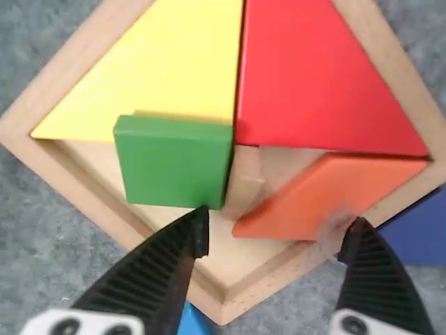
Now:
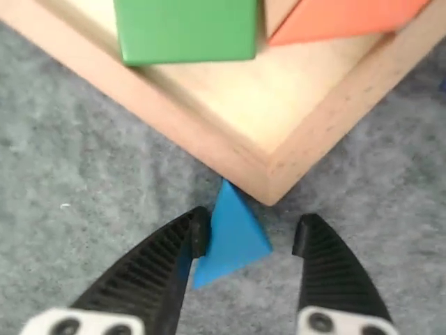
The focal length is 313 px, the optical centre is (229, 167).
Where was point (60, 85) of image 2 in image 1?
[83, 222]
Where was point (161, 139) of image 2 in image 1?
hidden
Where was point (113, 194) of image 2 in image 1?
hidden
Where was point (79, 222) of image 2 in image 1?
hidden
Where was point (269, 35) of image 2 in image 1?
[235, 227]
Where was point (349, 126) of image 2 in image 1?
[282, 285]
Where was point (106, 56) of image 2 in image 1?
[124, 222]
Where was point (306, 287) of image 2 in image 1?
on the gripper
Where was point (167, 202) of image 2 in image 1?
hidden
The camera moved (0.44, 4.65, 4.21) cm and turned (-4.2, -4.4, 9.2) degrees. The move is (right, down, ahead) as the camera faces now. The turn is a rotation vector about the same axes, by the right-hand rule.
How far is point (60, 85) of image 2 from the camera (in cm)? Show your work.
Same point in image 1: (83, 222)
Lens distortion: small
With the camera's turn undone = (83, 222) rotated by (4.2, 4.4, -9.2) degrees = (121, 217)
Shift in y = 217 − 85 = 132 px
Pixels from centre = 217 − 167 = 50 px
Depth = (focal length × move down − pixels from centre × move ahead) ÷ shift = (313 × 4.65 − 50 × 4.21) ÷ 132 = (1455.45 − 210.5) ÷ 132 = 1244.95 ÷ 132 = 9.4 cm
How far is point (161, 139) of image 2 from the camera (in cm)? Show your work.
Same point in image 1: hidden, so can't triangulate
Depth by eye ≈ 10.3 cm
